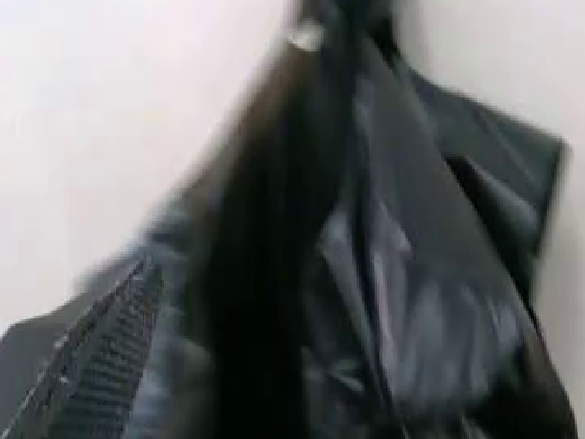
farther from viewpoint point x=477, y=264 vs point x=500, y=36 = point x=500, y=36
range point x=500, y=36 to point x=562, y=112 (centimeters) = 5.1
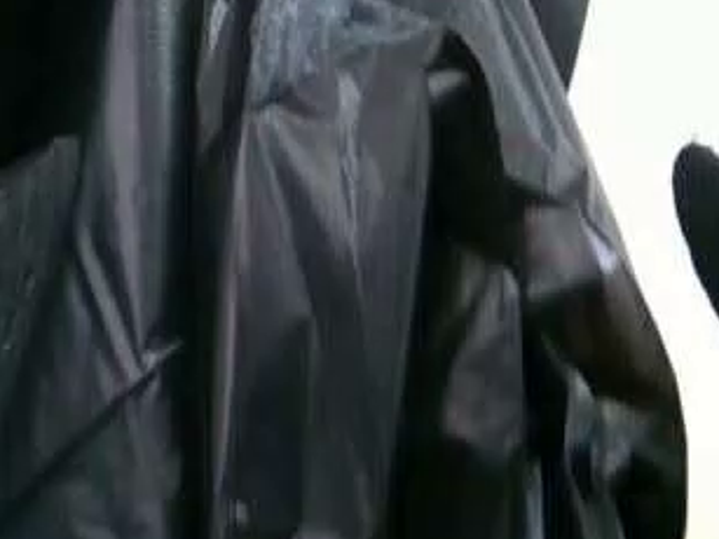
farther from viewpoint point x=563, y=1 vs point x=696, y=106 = point x=696, y=106
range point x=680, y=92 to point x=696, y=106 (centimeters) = 2.1
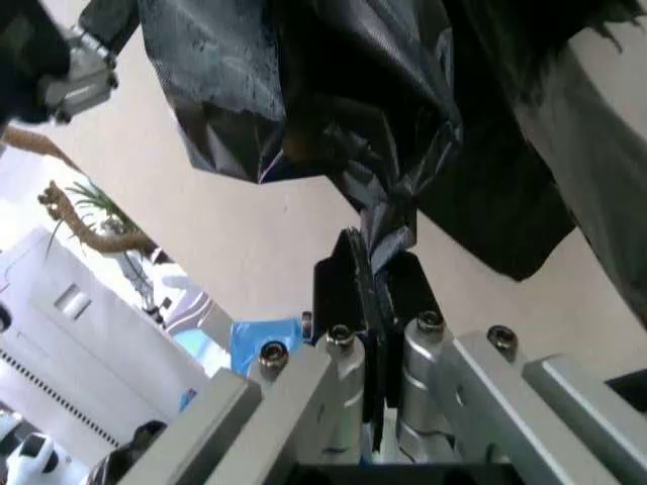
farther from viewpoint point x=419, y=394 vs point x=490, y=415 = point x=419, y=394
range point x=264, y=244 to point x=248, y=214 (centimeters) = 4.6
